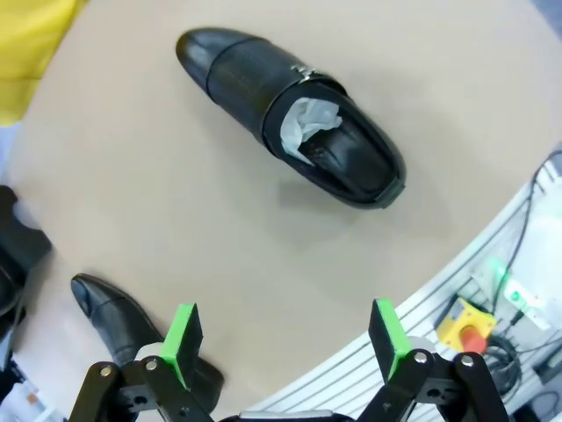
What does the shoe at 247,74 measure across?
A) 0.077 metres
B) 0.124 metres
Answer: A
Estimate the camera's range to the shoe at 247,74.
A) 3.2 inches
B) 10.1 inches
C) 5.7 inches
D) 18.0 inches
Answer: B
